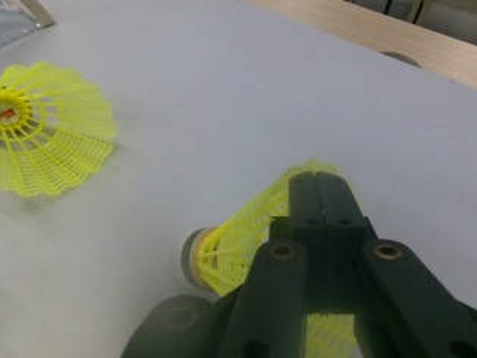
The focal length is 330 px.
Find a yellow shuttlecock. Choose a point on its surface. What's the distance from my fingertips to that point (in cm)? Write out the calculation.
Where the fingertips would meet: at (311, 197), depth ≈ 11.2 cm
Yellow shuttlecock: at (40, 121), depth ≈ 19.0 cm
Forward = object depth - fingertip depth = 19.0 - 11.2 = 7.8 cm
Right of the fingertips ≈ -15.4 cm
Down from the fingertips ≈ -4.0 cm
Distance = sqrt(forward^2 + right^2 + down^2) = sqrt(7.8^2 + (-15.4)^2 + (-4.0)^2) = 17.7 cm
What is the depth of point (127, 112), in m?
0.210
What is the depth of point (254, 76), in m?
0.238
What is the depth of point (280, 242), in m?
0.076
